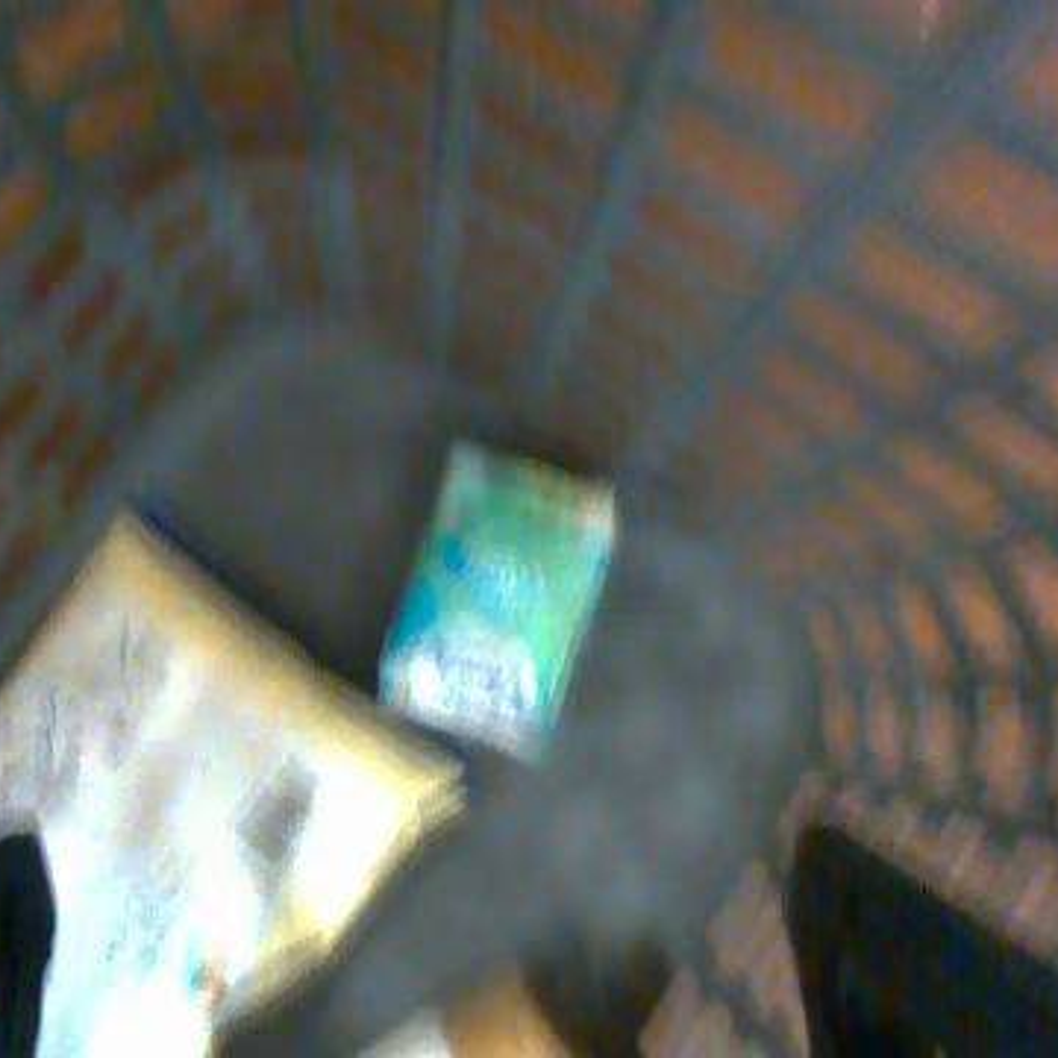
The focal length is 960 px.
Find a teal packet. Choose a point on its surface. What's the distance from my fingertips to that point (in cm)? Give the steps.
Where the fingertips would meet: at (418, 869), depth: about 9.5 cm
Teal packet: at (518, 542), depth: about 29.9 cm
Forward = object depth - fingertip depth = 29.9 - 9.5 = 20.4 cm
Right of the fingertips: about 2.9 cm
Down from the fingertips: about -3.0 cm
Total distance = sqrt(forward^2 + right^2 + down^2) = sqrt(20.4^2 + 2.9^2 + (-3.0)^2) = 20.8 cm
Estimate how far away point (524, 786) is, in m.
0.296
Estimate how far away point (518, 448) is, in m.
0.306
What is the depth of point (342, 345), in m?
0.307
